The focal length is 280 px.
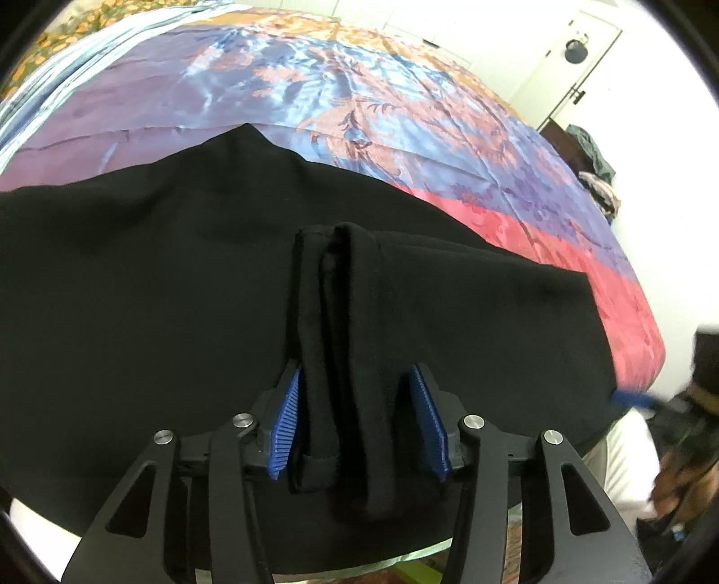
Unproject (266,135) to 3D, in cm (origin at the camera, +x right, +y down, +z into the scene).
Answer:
(-8.0, -14.5, 20.9)

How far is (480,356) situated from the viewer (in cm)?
14.7

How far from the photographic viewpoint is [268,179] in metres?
0.152

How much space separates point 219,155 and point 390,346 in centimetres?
15.6

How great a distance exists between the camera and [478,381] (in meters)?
0.140

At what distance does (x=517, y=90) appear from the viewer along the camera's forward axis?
194.6 centimetres

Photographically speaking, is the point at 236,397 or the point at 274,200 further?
the point at 274,200

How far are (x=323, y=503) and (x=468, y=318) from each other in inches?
4.88

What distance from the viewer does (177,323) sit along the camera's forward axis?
0.109m

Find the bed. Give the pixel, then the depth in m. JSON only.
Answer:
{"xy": [360, 99], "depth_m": 0.308}

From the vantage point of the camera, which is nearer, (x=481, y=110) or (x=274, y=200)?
(x=274, y=200)

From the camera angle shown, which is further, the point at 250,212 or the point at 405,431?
the point at 250,212

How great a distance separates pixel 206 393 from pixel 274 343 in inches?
1.53

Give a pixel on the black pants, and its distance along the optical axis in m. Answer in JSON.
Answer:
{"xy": [157, 288], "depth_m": 0.111}

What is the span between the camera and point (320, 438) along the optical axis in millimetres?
97

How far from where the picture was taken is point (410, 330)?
0.133 meters

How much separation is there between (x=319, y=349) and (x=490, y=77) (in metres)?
3.058

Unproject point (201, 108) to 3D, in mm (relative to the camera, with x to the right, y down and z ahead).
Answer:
(-157, -192, 200)

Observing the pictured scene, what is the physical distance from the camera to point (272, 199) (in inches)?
5.86
